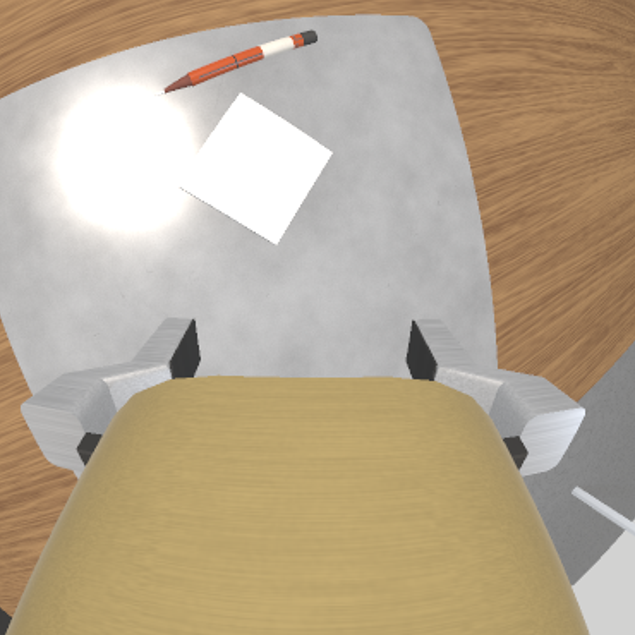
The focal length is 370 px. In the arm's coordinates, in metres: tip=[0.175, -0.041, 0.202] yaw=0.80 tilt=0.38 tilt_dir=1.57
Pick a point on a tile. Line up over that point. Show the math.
Tile: at (256, 169)
Where the gripper would land: (250, 288)
Error right in the picture ≈ 0.002 m
Error up in the picture ≈ 0.068 m
Picture right, in the arm's axes = (cos(yaw), sin(yaw)) = (cos(0.80), sin(0.80)) = (0.697, 0.717)
Picture up, in the arm's axes = (-sin(yaw), cos(yaw)) = (-0.717, 0.697)
Move = error right * picture right + error up * picture up = 0.002 * (0.697, 0.717) + 0.068 * (-0.717, 0.697) = (-0.047, 0.049) m
New position = tip + move = (0.175, -0.041) + (-0.047, 0.049) = (0.128, 0.008) m
Distance to move = sqrt((-0.047)^2 + 0.049^2) = 0.068 m
Lined up before moving (within 0.02 m)? 0.068 >= 0.02, so no
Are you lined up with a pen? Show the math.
Pen: at (242, 60)
Where the gripper would land: (250, 288)
Error right in the picture ≈ -0.007 m
Error up in the picture ≈ 0.134 m
Picture right, in the arm's axes = (cos(yaw), sin(yaw)) = (cos(0.80), sin(0.80)) = (0.697, 0.717)
Picture up, in the arm's axes = (-sin(yaw), cos(yaw)) = (-0.717, 0.697)
Move = error right * picture right + error up * picture up = -0.007 * (0.697, 0.717) + 0.134 * (-0.717, 0.697) = (-0.101, 0.088) m
New position = tip + move = (0.175, -0.041) + (-0.101, 0.088) = (0.074, 0.047) m
Distance to move = sqrt((-0.101)^2 + 0.088^2) = 0.134 m
Lined up (within 0.02 m)? 0.134 >= 0.02, so no
